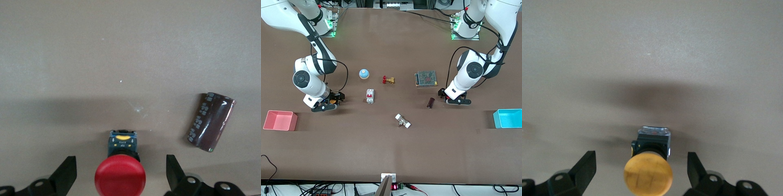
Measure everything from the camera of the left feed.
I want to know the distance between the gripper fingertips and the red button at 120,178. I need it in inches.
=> About 1.9 in straight-line.
